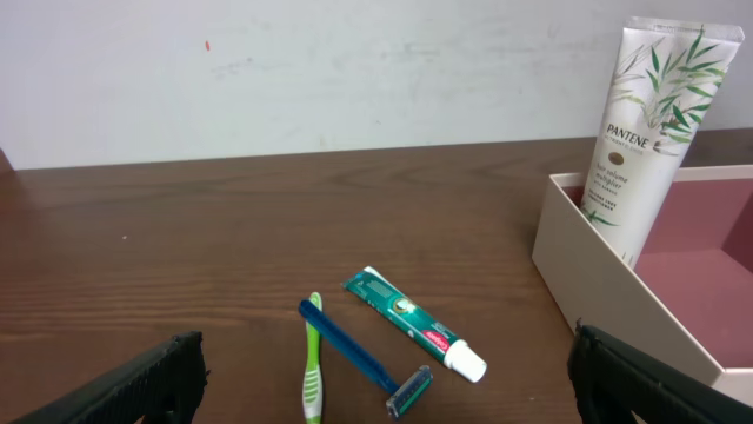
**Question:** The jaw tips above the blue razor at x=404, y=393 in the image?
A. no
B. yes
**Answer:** B

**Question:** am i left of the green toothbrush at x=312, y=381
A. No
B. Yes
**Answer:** A

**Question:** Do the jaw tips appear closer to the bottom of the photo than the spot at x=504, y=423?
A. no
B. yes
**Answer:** A

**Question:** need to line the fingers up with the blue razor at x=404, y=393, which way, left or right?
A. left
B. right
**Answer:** B

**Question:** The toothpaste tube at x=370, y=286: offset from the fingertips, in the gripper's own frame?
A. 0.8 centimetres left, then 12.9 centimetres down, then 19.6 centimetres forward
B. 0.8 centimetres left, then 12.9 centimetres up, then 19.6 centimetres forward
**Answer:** A

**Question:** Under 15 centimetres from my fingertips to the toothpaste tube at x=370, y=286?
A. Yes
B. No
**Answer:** B

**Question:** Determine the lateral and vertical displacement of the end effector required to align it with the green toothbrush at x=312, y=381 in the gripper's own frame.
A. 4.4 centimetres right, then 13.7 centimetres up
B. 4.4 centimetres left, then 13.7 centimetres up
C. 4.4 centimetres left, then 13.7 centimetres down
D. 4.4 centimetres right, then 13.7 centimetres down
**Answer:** C

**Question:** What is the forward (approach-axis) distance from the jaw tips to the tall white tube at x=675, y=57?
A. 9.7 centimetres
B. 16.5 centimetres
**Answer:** B

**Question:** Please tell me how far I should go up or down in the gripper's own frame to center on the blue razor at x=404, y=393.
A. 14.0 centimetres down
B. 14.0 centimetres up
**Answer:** A

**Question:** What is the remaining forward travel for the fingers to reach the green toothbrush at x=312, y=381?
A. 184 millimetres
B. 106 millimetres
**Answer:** B

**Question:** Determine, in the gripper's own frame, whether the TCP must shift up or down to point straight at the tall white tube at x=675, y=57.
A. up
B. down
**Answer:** A

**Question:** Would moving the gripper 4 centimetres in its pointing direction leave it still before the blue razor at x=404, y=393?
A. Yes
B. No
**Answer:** A

